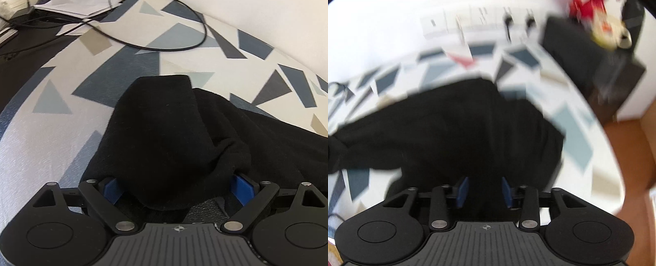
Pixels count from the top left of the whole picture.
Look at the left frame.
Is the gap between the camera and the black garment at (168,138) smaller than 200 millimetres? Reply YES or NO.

YES

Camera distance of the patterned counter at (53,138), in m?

0.171 metres

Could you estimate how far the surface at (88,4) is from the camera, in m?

0.343 metres

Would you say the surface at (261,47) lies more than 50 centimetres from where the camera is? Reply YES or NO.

NO

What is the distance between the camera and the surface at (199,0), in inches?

14.7 inches

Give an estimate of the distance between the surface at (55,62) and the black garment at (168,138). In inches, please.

8.4 inches

